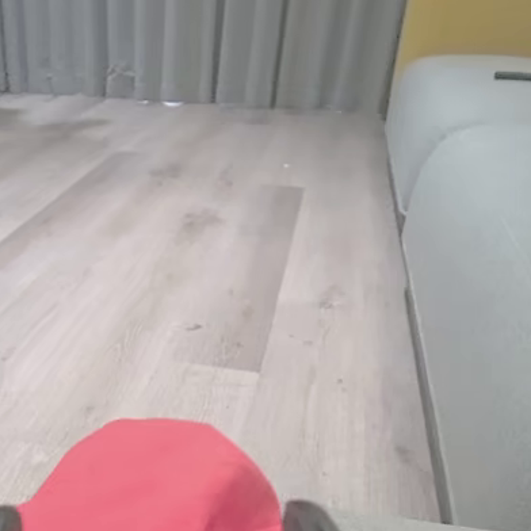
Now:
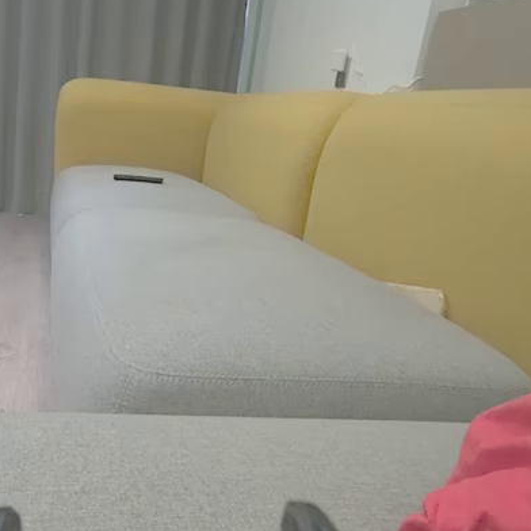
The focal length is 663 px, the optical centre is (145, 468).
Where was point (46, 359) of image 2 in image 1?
[388, 312]
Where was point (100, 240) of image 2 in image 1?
[518, 182]
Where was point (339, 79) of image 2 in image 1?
out of view
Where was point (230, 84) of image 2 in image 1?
out of view
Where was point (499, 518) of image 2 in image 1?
out of view
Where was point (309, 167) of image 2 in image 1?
out of view
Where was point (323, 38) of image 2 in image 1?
out of view
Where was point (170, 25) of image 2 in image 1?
out of view
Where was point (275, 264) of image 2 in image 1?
out of view
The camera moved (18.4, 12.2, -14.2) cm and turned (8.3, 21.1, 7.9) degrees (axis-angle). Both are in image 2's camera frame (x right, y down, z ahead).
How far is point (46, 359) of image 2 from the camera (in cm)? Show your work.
Match in image 1: (388, 312)
Lens distortion: small
Corrected for the turn = (388, 312) rotated by (-8.3, -21.1, -7.9) degrees = (116, 404)
Shift in x = 116 − 46 = 70 px
Pixels from centre = 116 − 145 = -29 px
Depth = (focal length × move right − pixels from centre × move ahead) / shift = (663 × 18.4 − (-29) × (-14.2)) / 70 = (12199.2 − 411.8) / 70 = 11787.4 / 70 = 168.4 cm
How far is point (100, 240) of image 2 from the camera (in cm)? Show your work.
Match in image 1: (518, 182)
Lens distortion: too large to triangulate
Estimated depth ≈ 121.9 cm
